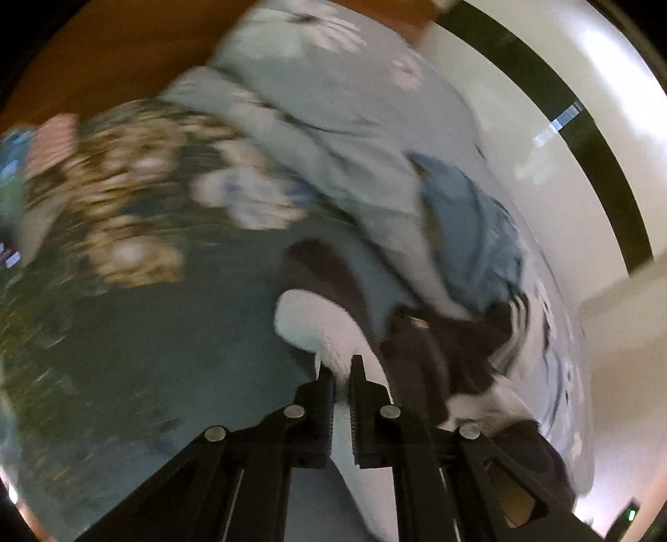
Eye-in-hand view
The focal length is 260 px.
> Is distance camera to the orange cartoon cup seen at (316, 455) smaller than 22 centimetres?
I can't tell, because I don't see any orange cartoon cup.
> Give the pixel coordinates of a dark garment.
(421, 359)
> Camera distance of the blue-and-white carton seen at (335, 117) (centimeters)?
No blue-and-white carton in view, so I can't say.
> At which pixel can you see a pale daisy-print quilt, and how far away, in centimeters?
(334, 121), 31.5 centimetres
